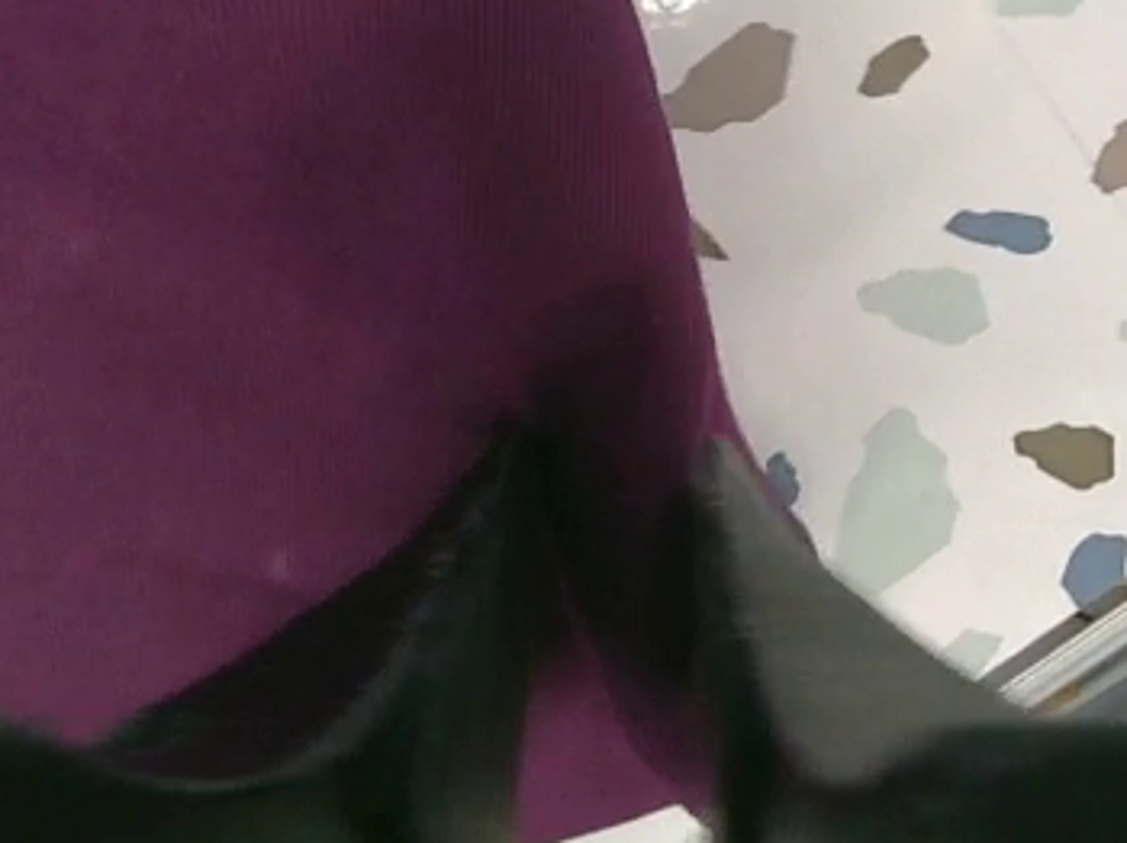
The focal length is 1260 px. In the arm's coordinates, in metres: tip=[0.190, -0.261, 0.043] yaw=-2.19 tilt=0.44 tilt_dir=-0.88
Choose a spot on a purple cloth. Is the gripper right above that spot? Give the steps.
Purple cloth: pixel (152, 139)
Going straight down, the gripper lands at: (598, 345)
Error right in the image ≈ -0.052 m
Error up in the image ≈ 0.034 m
Image right, in the arm's axes = (cos(yaw), sin(yaw)) = (cos(-2.19), sin(-2.19)) = (-0.580, -0.814)
Image up, in the arm's axes = (-sin(yaw), cos(yaw)) = (0.814, -0.580)
Move = error right × image right + error up × image up = -0.052 × (-0.580, -0.814) + 0.034 × (0.814, -0.580) = (0.058, 0.023) m
Target = tip + move = (0.190, -0.261) + (0.058, 0.023) = (0.248, -0.238) m
Length of the move = √(0.058² + 0.023²) = 0.062 m
Lined up (within 0.02 m)? 0.062 ≥ 0.02, so no
